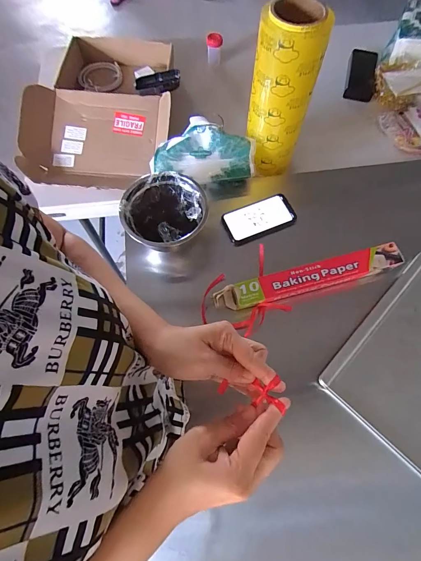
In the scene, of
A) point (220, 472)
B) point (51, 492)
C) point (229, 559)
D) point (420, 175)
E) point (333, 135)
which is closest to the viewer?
point (51, 492)

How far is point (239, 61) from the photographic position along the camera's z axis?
87.6cm

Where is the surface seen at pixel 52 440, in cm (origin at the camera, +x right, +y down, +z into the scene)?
(-10.7, 10.8, 20.6)

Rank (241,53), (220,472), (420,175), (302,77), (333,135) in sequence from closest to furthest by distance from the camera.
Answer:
1. (220,472)
2. (302,77)
3. (420,175)
4. (333,135)
5. (241,53)

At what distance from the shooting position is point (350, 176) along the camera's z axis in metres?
0.688

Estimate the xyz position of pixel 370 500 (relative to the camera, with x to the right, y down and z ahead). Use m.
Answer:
(0.240, 0.331, 0.457)

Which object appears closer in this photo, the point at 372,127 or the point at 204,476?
the point at 204,476

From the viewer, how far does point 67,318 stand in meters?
0.222

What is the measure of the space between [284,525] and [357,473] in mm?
137

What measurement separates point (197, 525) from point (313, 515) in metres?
0.169

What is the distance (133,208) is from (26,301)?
0.412m

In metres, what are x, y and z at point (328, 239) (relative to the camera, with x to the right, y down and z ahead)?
(0.315, -0.109, 0.814)

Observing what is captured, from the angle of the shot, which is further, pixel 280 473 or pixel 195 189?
pixel 195 189

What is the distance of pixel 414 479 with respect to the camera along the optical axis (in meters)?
0.459

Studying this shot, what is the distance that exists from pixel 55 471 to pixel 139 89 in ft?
2.646

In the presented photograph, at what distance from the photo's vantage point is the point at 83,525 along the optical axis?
0.199 meters

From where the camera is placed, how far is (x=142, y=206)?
58.5 centimetres

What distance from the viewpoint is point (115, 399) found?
26.7cm

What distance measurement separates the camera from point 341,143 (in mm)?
785

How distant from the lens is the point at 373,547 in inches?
17.20

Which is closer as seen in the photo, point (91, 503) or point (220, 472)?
point (91, 503)

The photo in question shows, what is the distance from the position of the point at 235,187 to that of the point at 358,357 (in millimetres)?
416

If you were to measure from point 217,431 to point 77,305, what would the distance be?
154mm
